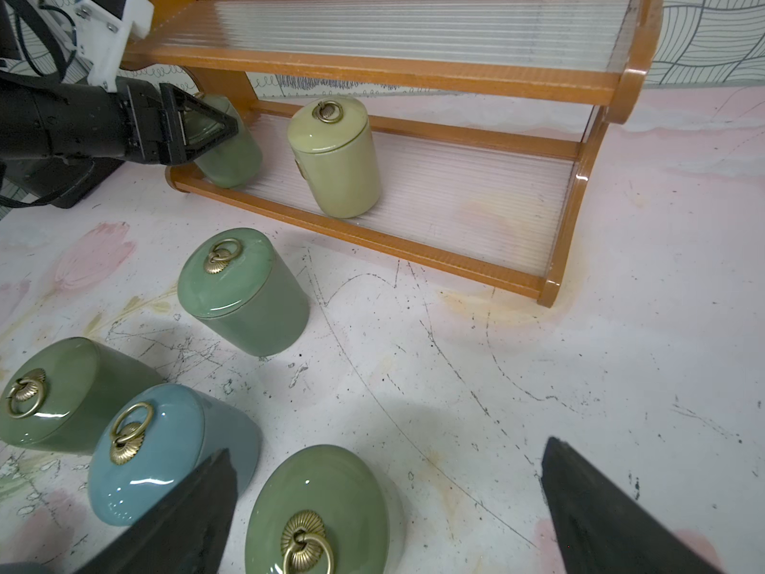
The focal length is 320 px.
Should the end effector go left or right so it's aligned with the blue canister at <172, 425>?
left
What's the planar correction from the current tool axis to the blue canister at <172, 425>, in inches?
5 inches left; 3 inches down
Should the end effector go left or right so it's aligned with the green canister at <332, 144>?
left
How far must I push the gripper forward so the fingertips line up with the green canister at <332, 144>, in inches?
10 inches
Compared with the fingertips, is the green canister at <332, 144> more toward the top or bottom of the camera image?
top
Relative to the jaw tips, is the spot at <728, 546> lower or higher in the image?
lower
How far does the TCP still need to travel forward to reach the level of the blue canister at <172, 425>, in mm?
75 millimeters
